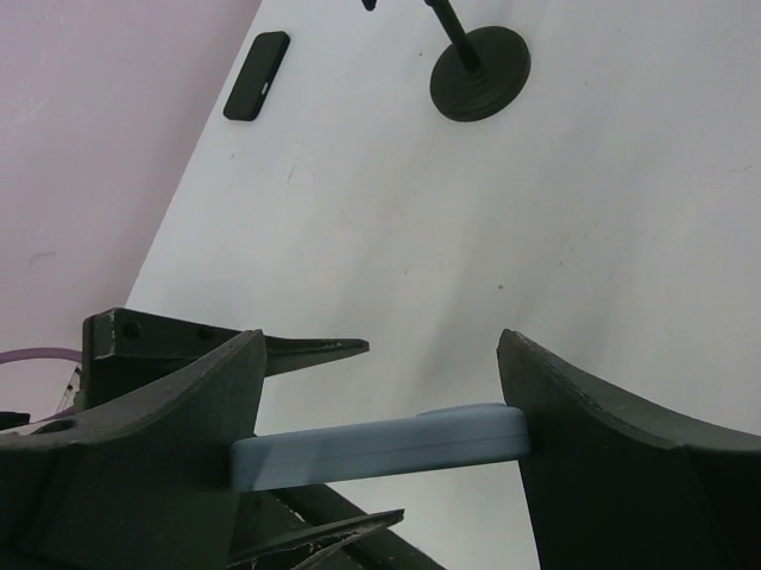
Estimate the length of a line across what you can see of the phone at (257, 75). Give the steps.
Real span ≈ 15.7 cm
Edges: (237, 121), (277, 31)
Span in pixels = √((277 - 237)² + (121 - 31)²) = 98 px
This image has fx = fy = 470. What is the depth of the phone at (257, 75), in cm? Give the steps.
Depth = focal length × real span / span in pixels = 470 × 15.7 / 98 = 75.3 cm
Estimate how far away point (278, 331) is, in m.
0.56
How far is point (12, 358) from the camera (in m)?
0.69
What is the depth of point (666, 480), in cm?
6.0
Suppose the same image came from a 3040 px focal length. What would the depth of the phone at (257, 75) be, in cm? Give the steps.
Depth = focal length × real span / span in pixels = 3040 × 15.7 / 98 = 487.0 cm
